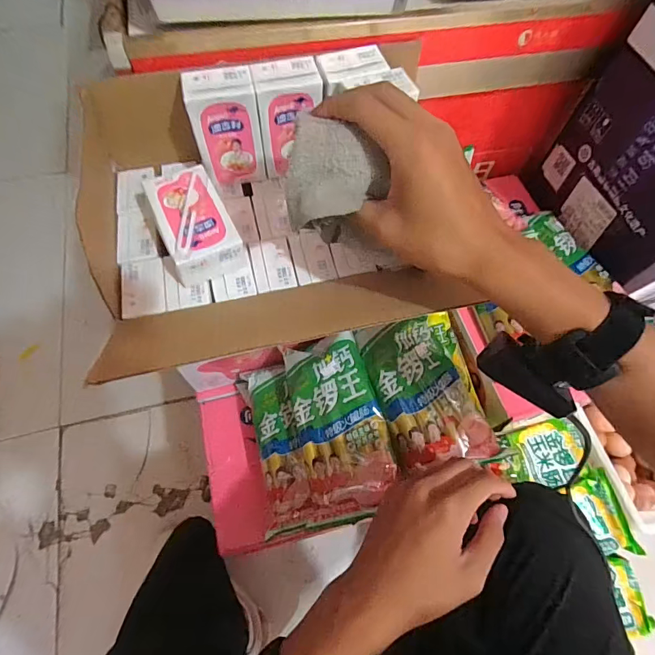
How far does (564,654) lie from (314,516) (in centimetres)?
33.0

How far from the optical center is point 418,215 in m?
0.252

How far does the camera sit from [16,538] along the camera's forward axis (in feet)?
2.591

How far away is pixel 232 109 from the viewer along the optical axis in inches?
14.75

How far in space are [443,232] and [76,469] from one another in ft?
3.092

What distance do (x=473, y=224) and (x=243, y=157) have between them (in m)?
0.280

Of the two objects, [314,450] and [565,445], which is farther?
[565,445]

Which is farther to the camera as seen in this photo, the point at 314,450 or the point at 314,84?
the point at 314,450

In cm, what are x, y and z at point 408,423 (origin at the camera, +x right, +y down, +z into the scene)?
(8.7, 10.4, 42.8)

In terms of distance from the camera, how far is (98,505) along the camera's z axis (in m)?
0.831

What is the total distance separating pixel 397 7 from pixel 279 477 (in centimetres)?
51.4

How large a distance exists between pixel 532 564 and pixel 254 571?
0.550m

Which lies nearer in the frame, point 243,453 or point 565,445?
point 243,453

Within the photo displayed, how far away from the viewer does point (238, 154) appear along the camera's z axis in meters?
0.421

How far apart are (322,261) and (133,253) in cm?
19.5

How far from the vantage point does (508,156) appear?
601 millimetres

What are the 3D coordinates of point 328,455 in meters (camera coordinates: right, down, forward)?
(0.001, 0.139, 0.432)

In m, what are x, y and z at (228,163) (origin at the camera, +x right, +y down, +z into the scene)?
(-0.107, -0.176, 0.428)

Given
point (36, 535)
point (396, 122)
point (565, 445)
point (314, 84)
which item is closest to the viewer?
point (396, 122)

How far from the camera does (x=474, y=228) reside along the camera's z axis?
9.76 inches

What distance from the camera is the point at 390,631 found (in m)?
0.270

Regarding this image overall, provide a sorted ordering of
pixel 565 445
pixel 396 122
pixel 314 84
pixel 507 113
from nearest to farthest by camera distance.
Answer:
pixel 396 122 → pixel 314 84 → pixel 507 113 → pixel 565 445

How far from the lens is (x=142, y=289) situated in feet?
1.277
